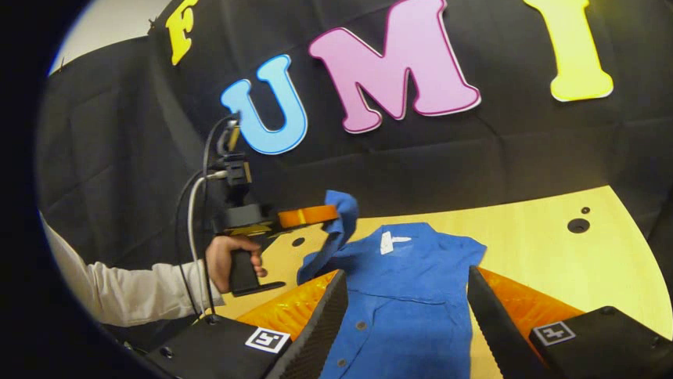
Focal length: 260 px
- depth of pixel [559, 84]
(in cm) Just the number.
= 33
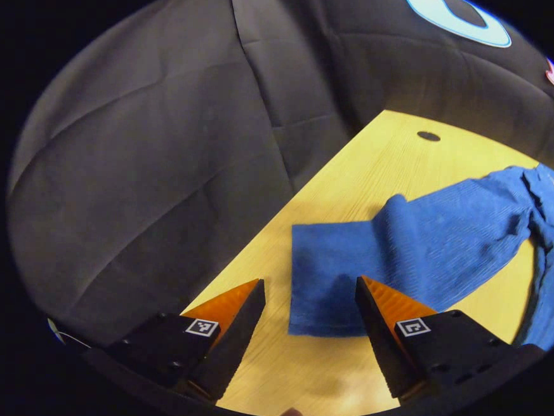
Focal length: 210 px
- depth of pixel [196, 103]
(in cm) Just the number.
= 45
